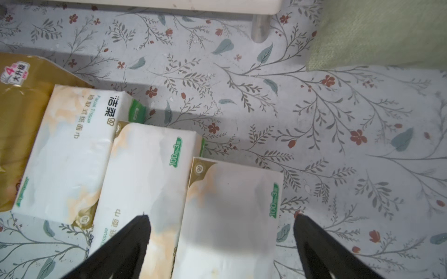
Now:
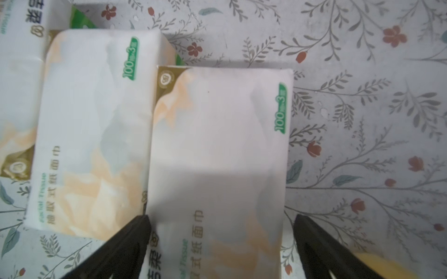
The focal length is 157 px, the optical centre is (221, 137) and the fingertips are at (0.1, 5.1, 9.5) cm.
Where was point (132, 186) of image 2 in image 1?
[168, 244]
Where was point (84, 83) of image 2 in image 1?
[141, 166]
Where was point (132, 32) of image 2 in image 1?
[177, 132]
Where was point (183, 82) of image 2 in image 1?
[211, 173]
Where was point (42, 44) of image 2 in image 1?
[112, 130]
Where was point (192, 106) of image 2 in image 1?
[215, 192]
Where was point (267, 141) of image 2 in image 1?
[263, 224]
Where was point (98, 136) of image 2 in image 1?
[149, 206]
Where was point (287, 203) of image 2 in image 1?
[277, 258]
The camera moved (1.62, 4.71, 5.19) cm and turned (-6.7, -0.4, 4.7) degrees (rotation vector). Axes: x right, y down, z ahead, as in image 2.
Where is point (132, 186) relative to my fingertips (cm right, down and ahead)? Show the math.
Match in image 1: (168, 244)
Lens distortion: small
Without the rotation = (168, 244) rotated by (6.7, 0.4, -4.7) degrees = (180, 222)
Shift in x = 180 - 132 = 48 px
Pixels from centre = 180 - 221 = -41 px
Depth = (focal length * move right - pixels from centre * move ahead) / shift = (157 * 1.62 - (-41) * 5.19) / 48 = (254.34 - (-212.79)) / 48 = 467.13 / 48 = 9.7 cm
Right of the camera = (x - centre x) * depth / focal length = (132 - 221) * 9.7 / 157 = -5.5 cm
Down from the camera = (y - centre y) * depth / focal length = (186 - 137) * 9.7 / 157 = 3.0 cm
Offset = (right, down, depth) - fingertips = (-5.5, 3.0, 9.7) - (0.1, 5.1, 9.5) = (-5.6, -2.1, 0.2) cm
Between the fingers? no
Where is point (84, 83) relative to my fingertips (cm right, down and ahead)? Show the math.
Match in image 1: (141, 166)
Lens distortion: small, but non-square pixels can throw off triangulation
Depth by eye: about 10.3 cm
Right of the camera: about -9.0 cm
Down from the camera: about -3.3 cm
Offset = (right, down, depth) - fingertips = (-9.0, -3.3, 10.3) - (0.1, 5.1, 9.5) = (-9.1, -8.4, 0.8) cm
Between the fingers? no
